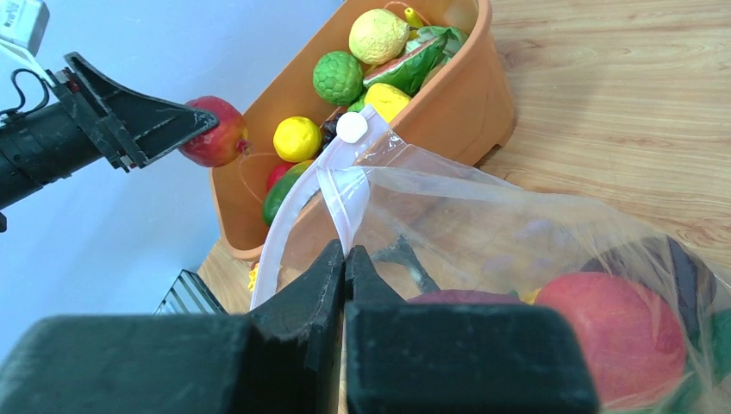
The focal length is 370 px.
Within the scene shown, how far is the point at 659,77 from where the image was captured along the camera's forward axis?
386mm

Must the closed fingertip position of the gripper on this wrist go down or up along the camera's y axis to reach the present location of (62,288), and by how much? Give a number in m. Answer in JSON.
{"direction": "down", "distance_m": 0.135}

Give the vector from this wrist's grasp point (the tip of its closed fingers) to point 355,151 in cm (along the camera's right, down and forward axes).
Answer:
(0.3, -4.4, 3.4)

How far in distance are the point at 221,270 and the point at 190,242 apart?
13.5cm

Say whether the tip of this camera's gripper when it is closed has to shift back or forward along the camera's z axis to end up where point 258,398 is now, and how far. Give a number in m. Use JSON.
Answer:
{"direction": "back", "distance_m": 0.107}

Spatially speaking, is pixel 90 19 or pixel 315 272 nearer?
pixel 315 272

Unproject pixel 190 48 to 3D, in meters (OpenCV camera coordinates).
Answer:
(-0.325, -0.295, 0.693)

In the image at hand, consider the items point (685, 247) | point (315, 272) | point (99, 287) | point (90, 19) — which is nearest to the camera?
point (315, 272)

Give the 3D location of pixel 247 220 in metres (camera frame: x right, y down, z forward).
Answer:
(-0.150, 0.020, 0.486)

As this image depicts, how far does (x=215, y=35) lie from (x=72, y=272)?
519mm

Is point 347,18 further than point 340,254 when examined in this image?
Yes

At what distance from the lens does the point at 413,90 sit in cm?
44.5

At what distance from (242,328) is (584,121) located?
47.0 centimetres

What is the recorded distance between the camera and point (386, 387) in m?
0.029

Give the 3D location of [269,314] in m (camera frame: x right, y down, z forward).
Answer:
(-0.019, 0.023, 0.077)

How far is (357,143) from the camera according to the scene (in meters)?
0.183

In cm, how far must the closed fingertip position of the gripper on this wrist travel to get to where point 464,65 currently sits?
25.4

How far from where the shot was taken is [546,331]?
33mm

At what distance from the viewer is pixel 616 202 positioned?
0.355 metres

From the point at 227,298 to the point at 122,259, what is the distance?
24.3 centimetres

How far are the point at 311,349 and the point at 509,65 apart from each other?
54.6 cm

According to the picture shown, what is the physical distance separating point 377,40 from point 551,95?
231 mm

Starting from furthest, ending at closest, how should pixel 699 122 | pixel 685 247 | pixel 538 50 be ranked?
pixel 538 50 → pixel 699 122 → pixel 685 247

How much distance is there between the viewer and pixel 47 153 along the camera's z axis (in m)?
0.305

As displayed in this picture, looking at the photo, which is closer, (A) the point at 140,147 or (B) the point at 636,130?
(A) the point at 140,147

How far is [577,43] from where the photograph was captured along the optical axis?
464mm

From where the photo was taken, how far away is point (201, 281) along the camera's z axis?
0.743 m
